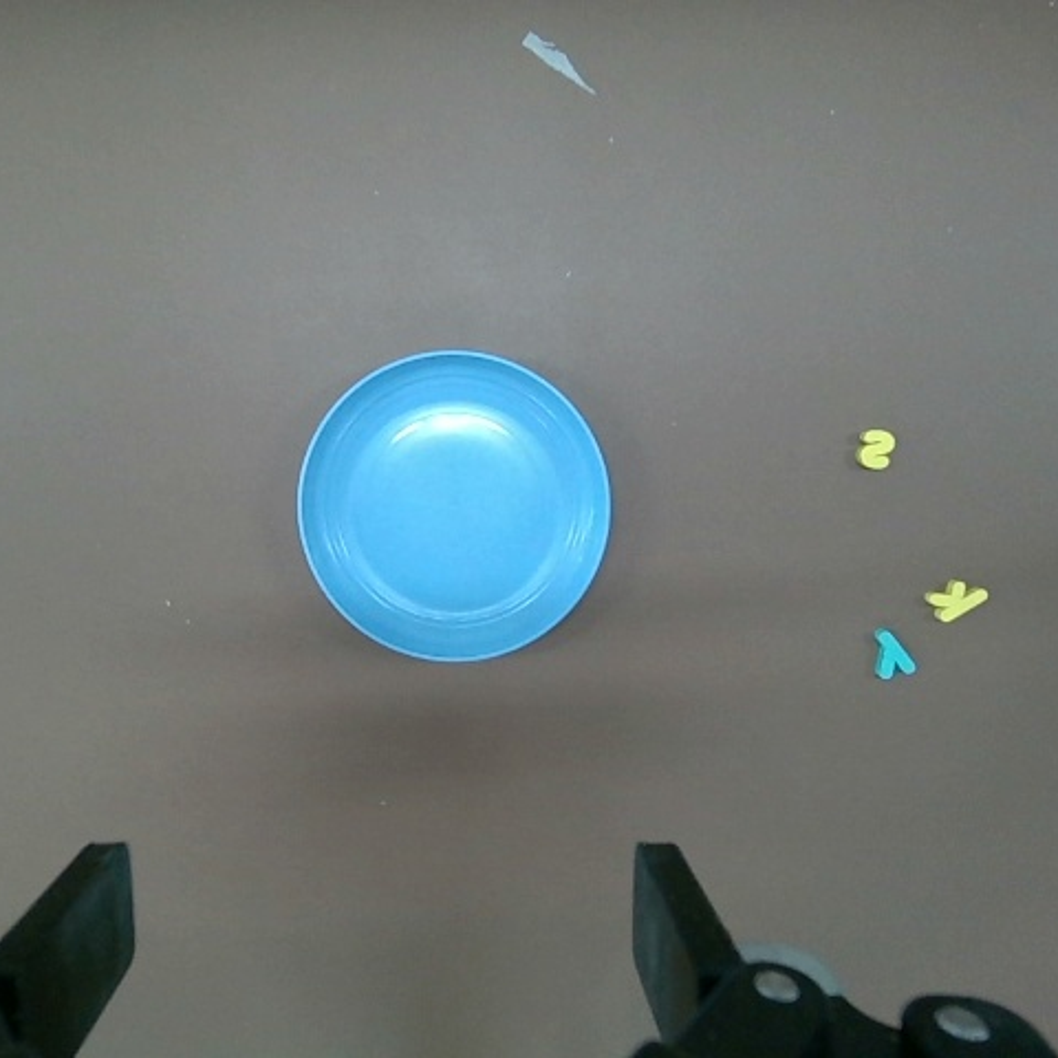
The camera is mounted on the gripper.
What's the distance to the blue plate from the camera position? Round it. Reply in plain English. Roughly 56 centimeters.
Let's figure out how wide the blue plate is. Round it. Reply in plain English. 20 centimeters or so.
